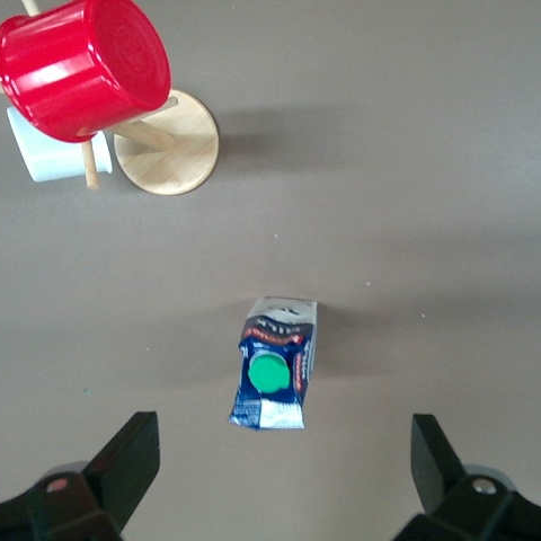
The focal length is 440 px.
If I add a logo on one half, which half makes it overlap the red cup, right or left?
Left
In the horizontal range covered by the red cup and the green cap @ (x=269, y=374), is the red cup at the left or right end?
Left
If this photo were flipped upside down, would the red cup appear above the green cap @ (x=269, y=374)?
No
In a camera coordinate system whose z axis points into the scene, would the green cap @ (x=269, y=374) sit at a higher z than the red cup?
Yes
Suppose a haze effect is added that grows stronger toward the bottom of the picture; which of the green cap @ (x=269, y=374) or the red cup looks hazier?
The green cap
